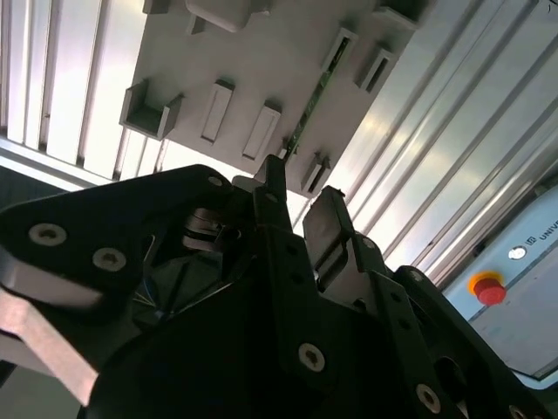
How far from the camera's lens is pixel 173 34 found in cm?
29.1

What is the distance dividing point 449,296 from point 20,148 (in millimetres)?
502

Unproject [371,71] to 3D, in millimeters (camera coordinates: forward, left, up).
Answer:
(279, -76, 110)

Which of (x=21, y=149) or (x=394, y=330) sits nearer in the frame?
(x=394, y=330)

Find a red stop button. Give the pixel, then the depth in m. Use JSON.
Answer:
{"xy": [488, 289], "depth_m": 0.364}

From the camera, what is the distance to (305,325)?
7.2 cm

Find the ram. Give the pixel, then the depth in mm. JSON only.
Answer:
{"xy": [305, 122], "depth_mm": 323}

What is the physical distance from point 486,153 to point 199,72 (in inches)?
11.28

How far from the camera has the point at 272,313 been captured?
72 millimetres

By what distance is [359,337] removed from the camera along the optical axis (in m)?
0.085

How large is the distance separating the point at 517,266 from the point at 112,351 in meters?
0.423

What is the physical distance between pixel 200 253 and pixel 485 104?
0.317m

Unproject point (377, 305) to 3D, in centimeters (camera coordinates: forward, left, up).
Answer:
(9.1, -2.6, -2.6)

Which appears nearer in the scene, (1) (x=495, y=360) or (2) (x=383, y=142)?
(1) (x=495, y=360)

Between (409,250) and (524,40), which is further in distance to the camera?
(409,250)

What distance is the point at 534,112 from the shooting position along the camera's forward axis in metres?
0.317

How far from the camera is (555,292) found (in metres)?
0.391

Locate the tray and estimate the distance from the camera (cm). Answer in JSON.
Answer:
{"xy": [227, 52], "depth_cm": 29.6}

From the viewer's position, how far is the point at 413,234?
39.6 centimetres

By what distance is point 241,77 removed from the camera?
1.004 ft
